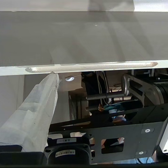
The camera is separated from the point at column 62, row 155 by 30.8 centimeters.
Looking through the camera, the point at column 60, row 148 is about 31.4 centimeters away.
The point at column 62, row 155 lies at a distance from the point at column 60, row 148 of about 1.5 centimeters.
